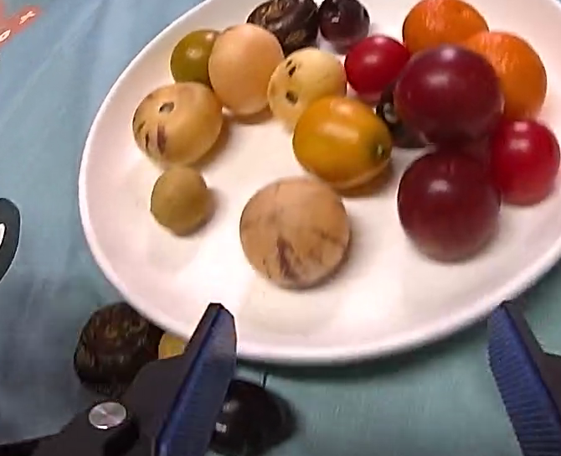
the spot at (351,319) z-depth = 7.4 inches.
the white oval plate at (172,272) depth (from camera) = 8.7 inches.
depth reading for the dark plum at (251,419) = 6.6 inches.
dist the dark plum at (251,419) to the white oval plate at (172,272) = 3.1 inches.
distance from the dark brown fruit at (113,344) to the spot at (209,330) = 4.4 inches.
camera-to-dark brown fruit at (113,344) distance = 7.9 inches.
